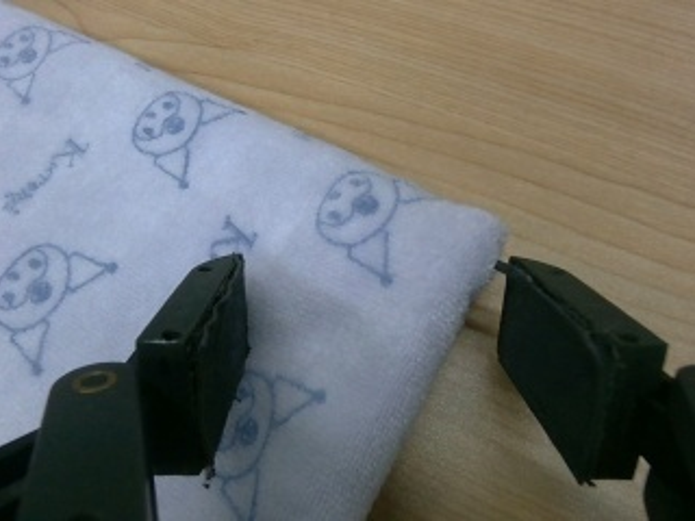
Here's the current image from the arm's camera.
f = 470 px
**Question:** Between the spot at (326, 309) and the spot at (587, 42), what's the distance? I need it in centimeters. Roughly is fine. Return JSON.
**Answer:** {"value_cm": 12}

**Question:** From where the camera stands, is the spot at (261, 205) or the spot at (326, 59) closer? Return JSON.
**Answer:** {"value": "spot at (261, 205)"}

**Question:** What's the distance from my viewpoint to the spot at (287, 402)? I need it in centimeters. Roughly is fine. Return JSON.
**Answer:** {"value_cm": 9}

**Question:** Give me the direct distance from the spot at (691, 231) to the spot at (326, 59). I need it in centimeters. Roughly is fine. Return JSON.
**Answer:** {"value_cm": 12}

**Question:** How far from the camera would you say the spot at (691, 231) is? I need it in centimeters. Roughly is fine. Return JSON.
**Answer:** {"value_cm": 12}

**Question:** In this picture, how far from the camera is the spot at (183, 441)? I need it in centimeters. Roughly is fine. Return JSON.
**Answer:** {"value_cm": 6}

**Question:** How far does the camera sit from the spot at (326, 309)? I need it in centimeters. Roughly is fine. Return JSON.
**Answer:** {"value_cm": 9}

